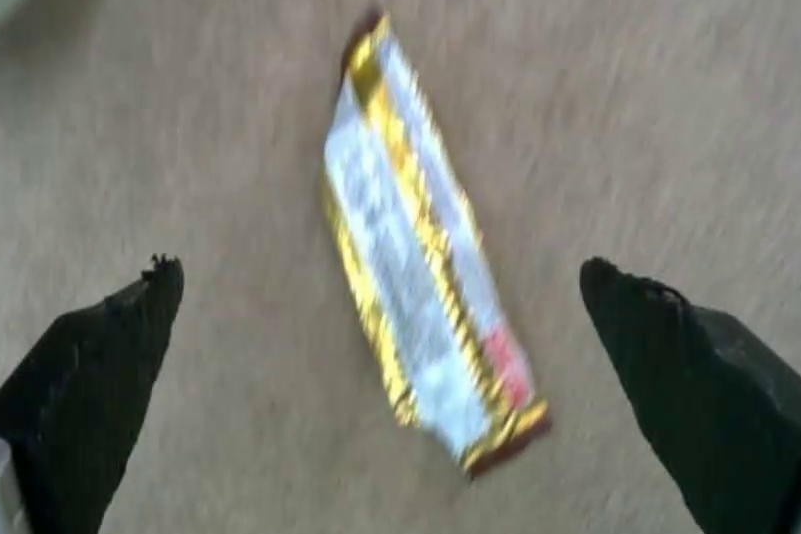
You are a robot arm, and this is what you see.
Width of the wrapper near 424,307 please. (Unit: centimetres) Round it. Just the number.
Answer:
8
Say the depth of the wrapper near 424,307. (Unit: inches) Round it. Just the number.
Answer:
10
